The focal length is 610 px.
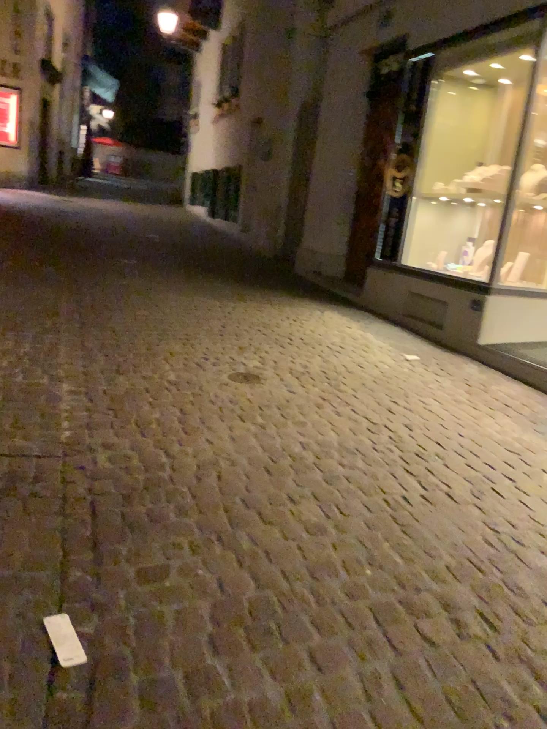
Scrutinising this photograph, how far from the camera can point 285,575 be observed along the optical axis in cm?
188

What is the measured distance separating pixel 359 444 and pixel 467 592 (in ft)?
3.42

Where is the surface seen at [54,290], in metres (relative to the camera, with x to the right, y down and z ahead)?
(-1.79, -0.54, 4.99)

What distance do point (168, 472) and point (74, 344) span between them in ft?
5.52

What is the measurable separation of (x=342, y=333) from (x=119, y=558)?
124 inches

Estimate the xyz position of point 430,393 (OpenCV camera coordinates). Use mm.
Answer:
(942, 218, 3627)

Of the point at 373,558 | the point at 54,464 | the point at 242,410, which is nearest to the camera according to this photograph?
the point at 373,558

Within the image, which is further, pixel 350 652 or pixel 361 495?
pixel 361 495

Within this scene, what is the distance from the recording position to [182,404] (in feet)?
10.1

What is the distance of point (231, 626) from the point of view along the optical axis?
1.67 metres

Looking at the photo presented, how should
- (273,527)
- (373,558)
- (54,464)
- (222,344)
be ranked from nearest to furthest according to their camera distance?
(373,558) < (273,527) < (54,464) < (222,344)

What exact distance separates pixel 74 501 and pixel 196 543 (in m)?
0.50

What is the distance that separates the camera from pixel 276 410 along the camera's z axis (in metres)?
3.14

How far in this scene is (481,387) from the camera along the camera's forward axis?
151 inches

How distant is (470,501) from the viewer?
2416mm

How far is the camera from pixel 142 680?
1489 millimetres

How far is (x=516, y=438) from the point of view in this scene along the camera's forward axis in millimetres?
3090

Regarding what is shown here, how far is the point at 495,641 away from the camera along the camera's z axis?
1688 millimetres

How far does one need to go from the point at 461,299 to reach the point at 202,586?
11.1 feet

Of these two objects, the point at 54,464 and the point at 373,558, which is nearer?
the point at 373,558

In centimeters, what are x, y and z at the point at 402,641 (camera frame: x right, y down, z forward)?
(35, 78, 166)

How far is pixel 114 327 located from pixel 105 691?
3.04m

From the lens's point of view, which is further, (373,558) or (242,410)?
(242,410)
